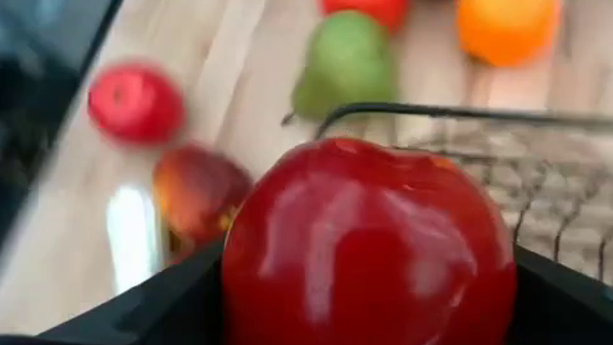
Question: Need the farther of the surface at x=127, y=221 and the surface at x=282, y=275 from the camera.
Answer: The surface at x=127, y=221

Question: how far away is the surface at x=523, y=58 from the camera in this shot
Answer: 12.2 inches

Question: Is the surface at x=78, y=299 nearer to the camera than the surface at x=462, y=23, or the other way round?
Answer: The surface at x=462, y=23

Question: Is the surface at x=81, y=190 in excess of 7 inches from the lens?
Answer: Yes

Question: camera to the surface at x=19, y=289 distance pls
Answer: 15.8 inches

